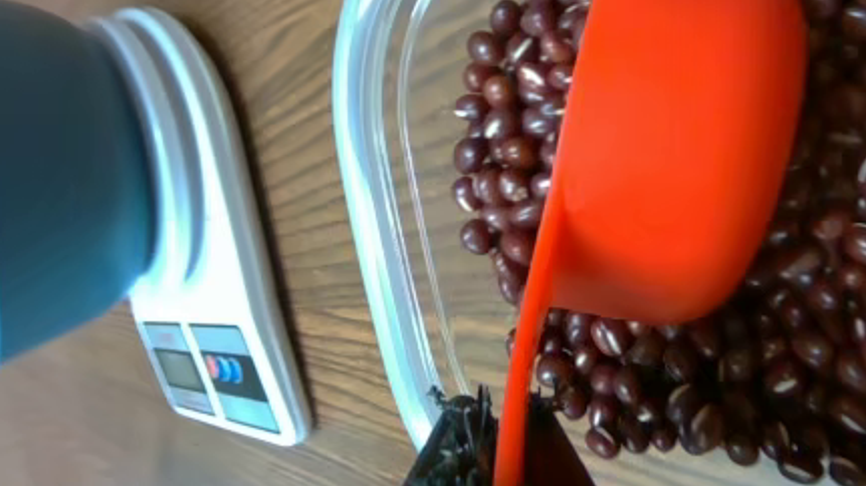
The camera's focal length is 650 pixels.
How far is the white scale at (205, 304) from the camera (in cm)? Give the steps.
Physical size ≈ 21.3 cm
Edge pixels: (132, 9), (238, 432)
Apparent size = √((238 - 132)² + (432 - 9)²) = 436 px
Distance from the camera = focal length · physical size / apparent size = 650 · 21.3 / 436 = 31.8 cm
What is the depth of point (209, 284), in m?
0.30
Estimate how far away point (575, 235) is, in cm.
9.0
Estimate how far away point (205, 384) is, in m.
0.34
